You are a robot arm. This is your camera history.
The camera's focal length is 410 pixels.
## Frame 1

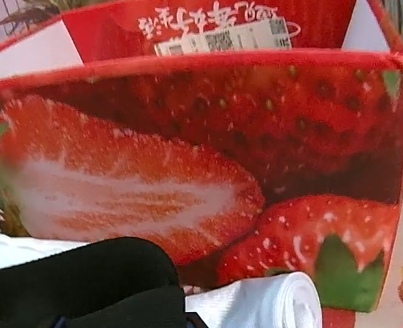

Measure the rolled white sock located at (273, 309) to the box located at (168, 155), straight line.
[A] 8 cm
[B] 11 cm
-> [A]
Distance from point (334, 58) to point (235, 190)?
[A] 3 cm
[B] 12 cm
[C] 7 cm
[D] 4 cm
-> [C]
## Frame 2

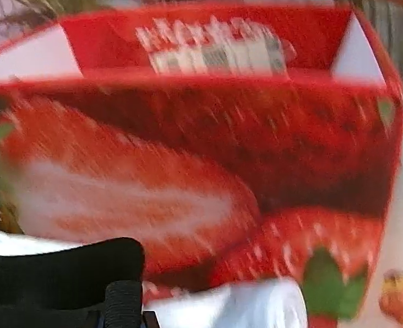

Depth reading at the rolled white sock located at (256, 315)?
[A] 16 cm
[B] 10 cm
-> [A]
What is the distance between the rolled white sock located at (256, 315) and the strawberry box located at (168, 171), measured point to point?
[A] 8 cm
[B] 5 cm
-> [A]
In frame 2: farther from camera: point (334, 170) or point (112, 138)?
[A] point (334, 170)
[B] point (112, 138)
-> [B]
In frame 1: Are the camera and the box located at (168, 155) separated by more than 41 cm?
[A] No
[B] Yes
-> [A]
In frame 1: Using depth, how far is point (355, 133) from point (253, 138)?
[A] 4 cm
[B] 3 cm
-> [A]
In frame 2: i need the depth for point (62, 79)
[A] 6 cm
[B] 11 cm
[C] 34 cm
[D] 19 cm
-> [D]
